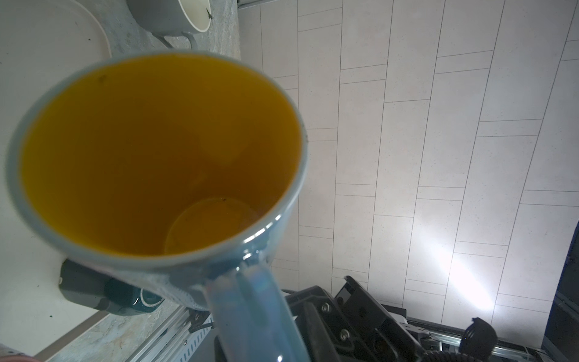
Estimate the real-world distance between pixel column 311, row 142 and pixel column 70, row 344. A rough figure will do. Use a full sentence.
The distance from pixel column 311, row 142 to pixel column 70, row 344 is 69 cm.
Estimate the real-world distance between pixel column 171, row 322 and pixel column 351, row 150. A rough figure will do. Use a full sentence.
The distance from pixel column 171, row 322 to pixel column 351, row 150 is 66 cm.
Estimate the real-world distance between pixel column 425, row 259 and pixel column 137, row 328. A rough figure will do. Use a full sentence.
The distance from pixel column 425, row 259 to pixel column 137, row 328 is 83 cm.
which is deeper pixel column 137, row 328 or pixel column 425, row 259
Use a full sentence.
Of pixel column 137, row 328 and pixel column 425, row 259, the one sitting further away is pixel column 425, row 259.
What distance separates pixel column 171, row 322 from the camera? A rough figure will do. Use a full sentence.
The depth of pixel column 171, row 322 is 39 cm.
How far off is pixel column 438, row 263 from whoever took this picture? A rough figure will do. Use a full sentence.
Pixel column 438, row 263 has a depth from the camera of 71 cm.
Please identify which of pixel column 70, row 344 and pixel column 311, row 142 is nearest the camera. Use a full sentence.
Of pixel column 311, row 142 and pixel column 70, row 344, the one nearer the lens is pixel column 70, row 344.
